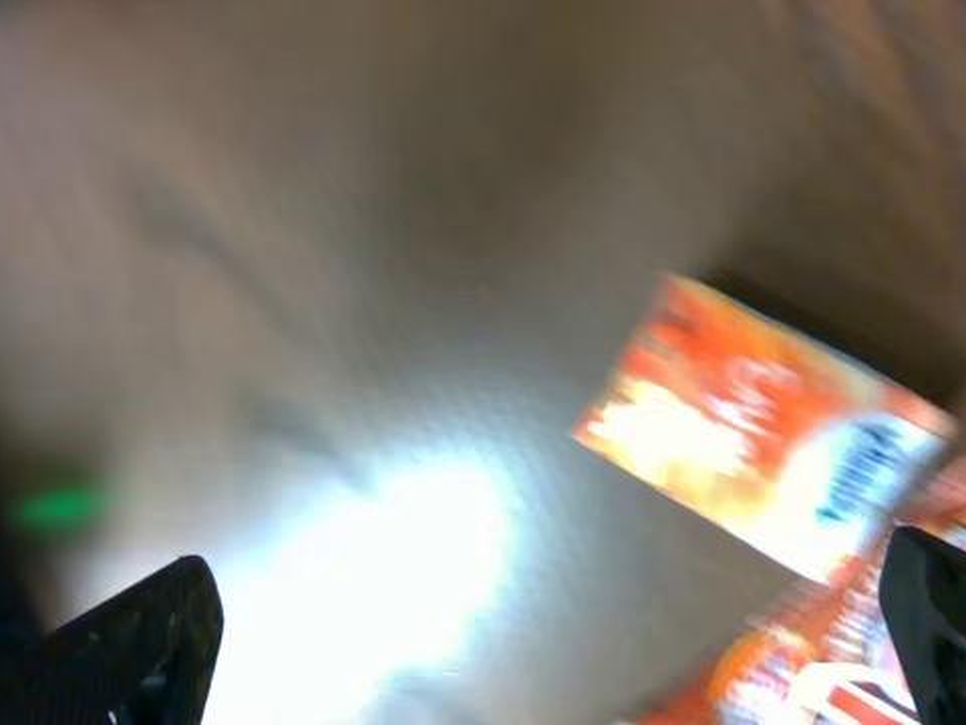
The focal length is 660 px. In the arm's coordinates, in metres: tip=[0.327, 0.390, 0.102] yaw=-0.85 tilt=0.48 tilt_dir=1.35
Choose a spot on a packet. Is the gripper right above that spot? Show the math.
Packet: at (743, 415)
Going straight down, the gripper lands at: (624, 478)
Gap right in the picture ≈ 0.029 m
Gap up in the picture ≈ 0.018 m
Picture right, in the arm's axes = (cos(yaw), sin(yaw)) = (cos(-0.85), sin(-0.85)) = (0.660, -0.751)
Picture up, in the arm's axes = (-sin(yaw), cos(yaw)) = (0.751, 0.660)
Move = gap right × picture right + gap up × picture up = 0.029 × (0.660, -0.751) + 0.018 × (0.751, 0.660) = (0.033, -0.010) m
New position = tip + move = (0.327, 0.390) + (0.033, -0.010) = (0.360, 0.380) m
Distance to move = √(0.033² + (-0.010)²) = 0.034 m
Lined up (within 0.02 m)? 0.034 ≥ 0.02, so no
